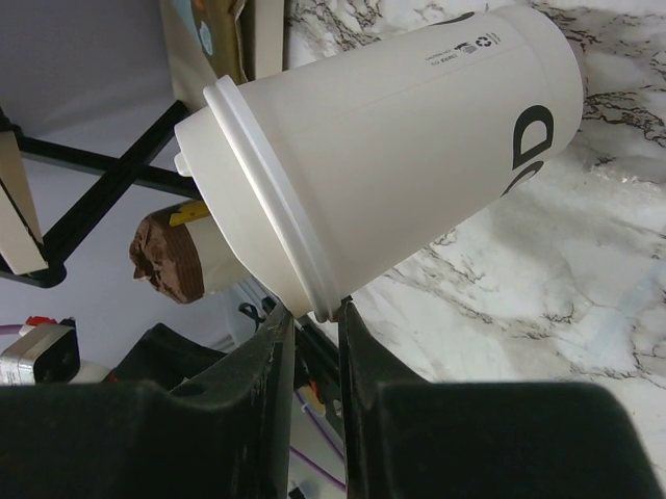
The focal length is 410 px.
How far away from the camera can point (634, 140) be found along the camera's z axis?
0.512 ft

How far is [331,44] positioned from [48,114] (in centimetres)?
37.9

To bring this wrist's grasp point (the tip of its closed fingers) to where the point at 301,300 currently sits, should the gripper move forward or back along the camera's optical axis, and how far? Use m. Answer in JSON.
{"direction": "back", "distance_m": 0.025}

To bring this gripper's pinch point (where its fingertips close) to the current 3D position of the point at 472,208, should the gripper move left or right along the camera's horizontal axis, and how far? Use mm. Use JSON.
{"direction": "right", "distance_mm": 55}

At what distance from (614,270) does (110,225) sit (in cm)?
61.4

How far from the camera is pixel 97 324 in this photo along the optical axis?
0.68 meters

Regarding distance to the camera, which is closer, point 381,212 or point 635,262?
point 381,212

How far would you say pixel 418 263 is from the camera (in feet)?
0.94

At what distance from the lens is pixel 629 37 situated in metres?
0.15

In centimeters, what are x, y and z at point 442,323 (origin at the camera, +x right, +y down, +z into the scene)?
(7.6, 5.1, 28.9)

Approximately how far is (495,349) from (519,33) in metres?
0.18

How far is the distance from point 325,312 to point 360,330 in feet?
0.06

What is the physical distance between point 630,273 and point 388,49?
0.460 feet

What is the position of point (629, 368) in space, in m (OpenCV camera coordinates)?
(0.138, 0.055, 0.190)

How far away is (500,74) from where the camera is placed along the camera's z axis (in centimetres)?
13.3

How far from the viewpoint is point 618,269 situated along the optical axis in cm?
17.8

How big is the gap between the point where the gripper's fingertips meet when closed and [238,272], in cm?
35.1

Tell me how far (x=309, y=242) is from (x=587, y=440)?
0.09 meters

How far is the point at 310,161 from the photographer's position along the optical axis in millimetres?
111

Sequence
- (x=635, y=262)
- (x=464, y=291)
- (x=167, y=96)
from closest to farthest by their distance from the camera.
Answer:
(x=635, y=262) → (x=464, y=291) → (x=167, y=96)

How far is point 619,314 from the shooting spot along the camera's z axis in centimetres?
18.5

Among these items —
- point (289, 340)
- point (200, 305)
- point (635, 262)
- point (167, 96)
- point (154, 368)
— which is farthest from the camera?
point (200, 305)

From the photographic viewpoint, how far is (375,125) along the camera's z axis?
117mm

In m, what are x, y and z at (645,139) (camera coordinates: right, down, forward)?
(0.118, -0.043, 0.153)

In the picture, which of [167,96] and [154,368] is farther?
[167,96]

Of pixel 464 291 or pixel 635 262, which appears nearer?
pixel 635 262

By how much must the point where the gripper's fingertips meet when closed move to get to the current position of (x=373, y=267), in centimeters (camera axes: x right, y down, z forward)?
(1.8, -1.5, -1.8)
